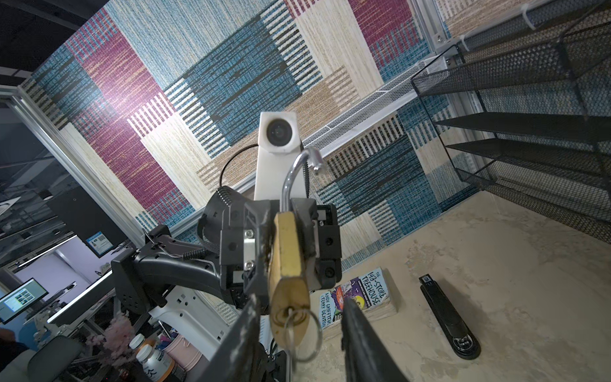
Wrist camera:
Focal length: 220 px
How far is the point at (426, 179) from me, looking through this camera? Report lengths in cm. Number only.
71.4

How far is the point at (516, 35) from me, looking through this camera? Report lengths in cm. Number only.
38.7

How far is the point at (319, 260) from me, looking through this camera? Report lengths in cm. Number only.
18.6

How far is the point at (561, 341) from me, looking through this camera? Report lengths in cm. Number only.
33.2

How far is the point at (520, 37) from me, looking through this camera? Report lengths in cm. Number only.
38.5

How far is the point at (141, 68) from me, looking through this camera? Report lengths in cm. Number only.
58.8

